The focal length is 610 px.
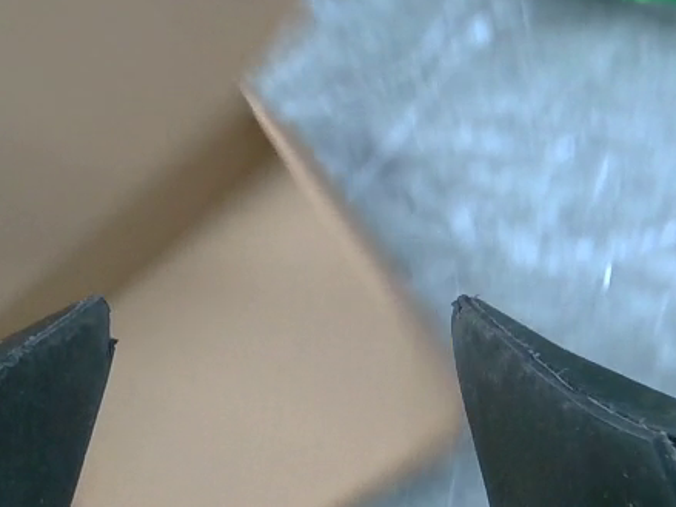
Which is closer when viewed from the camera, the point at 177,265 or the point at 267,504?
the point at 267,504

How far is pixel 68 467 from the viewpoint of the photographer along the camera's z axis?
4.76 inches

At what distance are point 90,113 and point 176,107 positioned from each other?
42 millimetres

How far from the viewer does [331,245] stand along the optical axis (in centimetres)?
34.6

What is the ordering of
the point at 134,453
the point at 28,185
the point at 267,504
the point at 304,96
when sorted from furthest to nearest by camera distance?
the point at 304,96 > the point at 134,453 > the point at 267,504 > the point at 28,185

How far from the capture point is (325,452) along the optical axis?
0.323m

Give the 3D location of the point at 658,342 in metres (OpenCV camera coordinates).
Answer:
(0.170, 0.047, 0.332)

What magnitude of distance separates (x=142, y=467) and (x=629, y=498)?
33.5 centimetres

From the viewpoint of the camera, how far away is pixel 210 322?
363 millimetres

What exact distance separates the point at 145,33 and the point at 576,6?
0.284m

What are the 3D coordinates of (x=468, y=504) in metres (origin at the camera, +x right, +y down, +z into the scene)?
(0.069, 0.132, 0.327)

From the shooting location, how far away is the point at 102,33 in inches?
10.64

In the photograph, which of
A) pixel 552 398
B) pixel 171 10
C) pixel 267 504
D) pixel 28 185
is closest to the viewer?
pixel 552 398

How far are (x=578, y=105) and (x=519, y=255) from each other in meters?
0.104

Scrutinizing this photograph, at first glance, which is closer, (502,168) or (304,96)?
(502,168)

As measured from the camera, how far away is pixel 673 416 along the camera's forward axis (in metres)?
0.080

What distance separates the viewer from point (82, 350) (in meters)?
0.127

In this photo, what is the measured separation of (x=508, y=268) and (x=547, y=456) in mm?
273

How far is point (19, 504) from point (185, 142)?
0.233 metres

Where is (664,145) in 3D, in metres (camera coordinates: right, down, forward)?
(0.191, -0.063, 0.363)

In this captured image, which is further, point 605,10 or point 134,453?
point 605,10

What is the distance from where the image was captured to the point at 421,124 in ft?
1.309

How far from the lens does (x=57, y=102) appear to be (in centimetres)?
28.4
